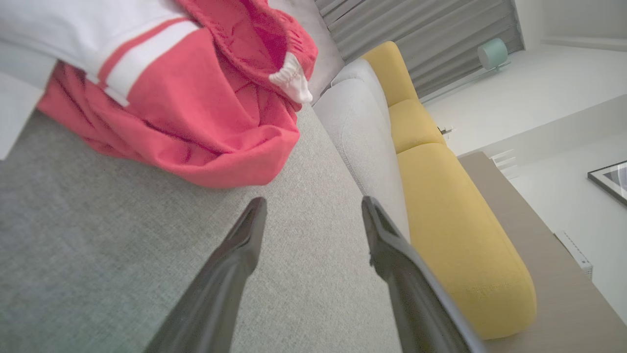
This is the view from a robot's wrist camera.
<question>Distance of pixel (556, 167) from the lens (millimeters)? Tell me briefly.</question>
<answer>Looking through the camera, pixel (556, 167) is about 1566 millimeters away.</answer>
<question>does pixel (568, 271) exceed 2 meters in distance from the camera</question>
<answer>no</answer>
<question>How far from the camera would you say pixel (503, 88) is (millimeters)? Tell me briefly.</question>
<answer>From the lens, pixel (503, 88) is about 2318 millimeters away.</answer>
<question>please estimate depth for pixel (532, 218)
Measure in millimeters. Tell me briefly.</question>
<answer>Pixel (532, 218) appears at a camera distance of 1128 millimeters.</answer>
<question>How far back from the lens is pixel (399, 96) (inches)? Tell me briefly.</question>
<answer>From where the picture was taken, pixel (399, 96) is about 103.2 inches away.</answer>
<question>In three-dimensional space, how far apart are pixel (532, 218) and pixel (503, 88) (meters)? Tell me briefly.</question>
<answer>The 3D distance between pixel (532, 218) and pixel (503, 88) comes to 1.844 meters.</answer>
